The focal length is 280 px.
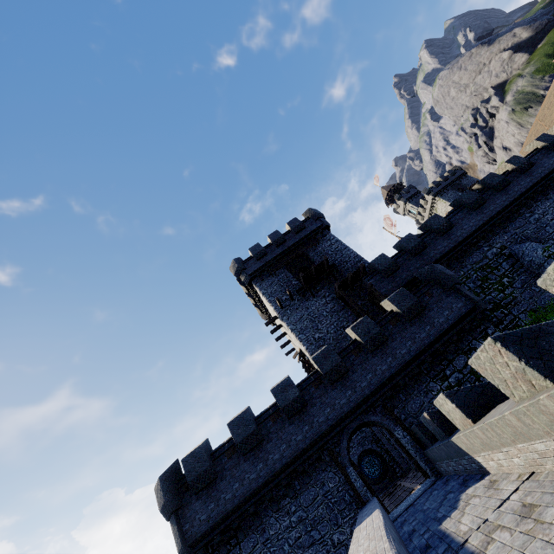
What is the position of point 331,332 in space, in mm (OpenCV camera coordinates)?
(4474, 4617, 22906)

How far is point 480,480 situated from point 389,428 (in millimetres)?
7523

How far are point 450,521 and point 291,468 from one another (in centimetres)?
887

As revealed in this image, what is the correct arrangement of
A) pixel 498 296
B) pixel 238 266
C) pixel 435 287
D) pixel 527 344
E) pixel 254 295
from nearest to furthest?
pixel 527 344 < pixel 435 287 < pixel 498 296 < pixel 238 266 < pixel 254 295

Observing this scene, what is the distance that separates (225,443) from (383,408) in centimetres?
890

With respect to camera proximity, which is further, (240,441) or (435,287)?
(435,287)

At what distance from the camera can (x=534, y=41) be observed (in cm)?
7188

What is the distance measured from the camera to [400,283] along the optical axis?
69.9 ft

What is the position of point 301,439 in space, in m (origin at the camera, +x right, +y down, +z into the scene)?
(1.30, 8.57, 14.62)

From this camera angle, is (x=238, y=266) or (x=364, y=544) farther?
(x=238, y=266)

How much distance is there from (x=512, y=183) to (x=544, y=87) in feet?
231

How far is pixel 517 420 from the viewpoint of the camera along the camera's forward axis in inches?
196

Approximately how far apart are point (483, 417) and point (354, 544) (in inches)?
172

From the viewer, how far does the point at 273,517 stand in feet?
44.2

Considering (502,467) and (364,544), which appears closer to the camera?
(364,544)

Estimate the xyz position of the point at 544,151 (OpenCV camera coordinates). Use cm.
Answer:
(2424, -1140, 2506)

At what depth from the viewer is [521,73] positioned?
72000mm

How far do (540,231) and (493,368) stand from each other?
2350 centimetres

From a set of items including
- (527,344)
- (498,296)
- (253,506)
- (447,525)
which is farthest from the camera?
(498,296)

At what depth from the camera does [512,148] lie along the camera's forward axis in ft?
241

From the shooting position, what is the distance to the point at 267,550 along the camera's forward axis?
12828 millimetres

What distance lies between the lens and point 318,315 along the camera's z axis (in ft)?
79.0

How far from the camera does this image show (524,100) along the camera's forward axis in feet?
226
